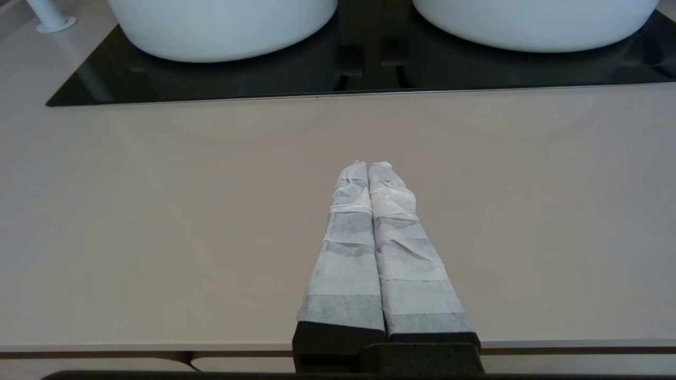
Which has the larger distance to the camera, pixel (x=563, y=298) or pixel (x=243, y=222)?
Pixel (x=243, y=222)
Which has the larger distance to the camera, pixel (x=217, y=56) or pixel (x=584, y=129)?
Pixel (x=217, y=56)
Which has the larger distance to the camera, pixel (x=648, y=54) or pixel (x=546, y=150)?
Pixel (x=648, y=54)
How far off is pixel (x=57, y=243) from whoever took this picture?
Approximately 283 mm
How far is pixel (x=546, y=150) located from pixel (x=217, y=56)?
Approximately 395 mm
